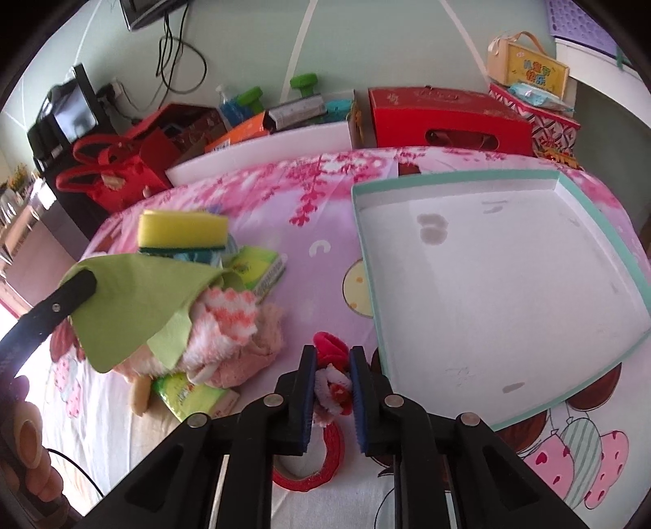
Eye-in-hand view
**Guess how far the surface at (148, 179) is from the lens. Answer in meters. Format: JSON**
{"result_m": 0.419}

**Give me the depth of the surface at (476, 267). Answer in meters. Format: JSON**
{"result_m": 0.185}

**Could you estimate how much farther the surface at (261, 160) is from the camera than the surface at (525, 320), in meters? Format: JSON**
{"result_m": 0.250}

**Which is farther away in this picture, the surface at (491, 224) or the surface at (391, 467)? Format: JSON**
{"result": "surface at (491, 224)"}

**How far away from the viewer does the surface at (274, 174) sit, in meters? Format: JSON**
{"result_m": 0.344}

